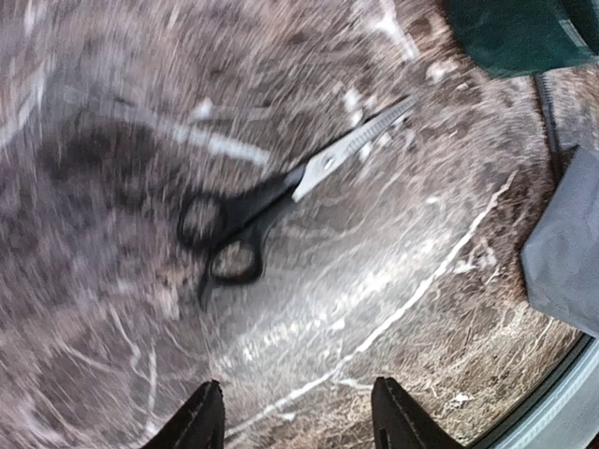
Operator: Could you tell me how far to the left or right the scissors is from the fingers? Measure in centimeters. Reply in plain English.
Robot: Lining my fingers up with the scissors takes a sideways move of 3.2 cm left.
Operator: Which way should I jog the tool to line it up with the green cup at (x=515, y=37), left or right? Reply in plain English.
Robot: Compared with the jaws, the green cup at (x=515, y=37) is off to the right.
Operator: Compute the distance along the gripper's forward axis from the finger tips to the grey pouch. Measure in centimeters. Reply in plain English.
Robot: The gripper's remaining advance to be level with the grey pouch is 9.0 cm.
Operator: distance left right from fingers to the grey pouch? Measure in centimeters. Reply in plain English.
Robot: Relative to the jaws, the side-to-side position of the grey pouch is 19.0 cm right.
Operator: What advance is still needed to bring the fingertips level with the green cup at (x=515, y=37)? Measure in centimeters. Reply in plain English.
Robot: The axial distance from the jaws to the green cup at (x=515, y=37) is 10.0 cm.
Operator: End effector frame, image vertical: up or down toward the green cup at (x=515, y=37)? Reply in plain English.
Robot: For pointing at the green cup at (x=515, y=37), the required shift in the wrist image is up.
Operator: What's the range from the camera to the scissors? Measure in centimeters. Reply in plain English.
Robot: The camera depth at the scissors is 16.0 cm.
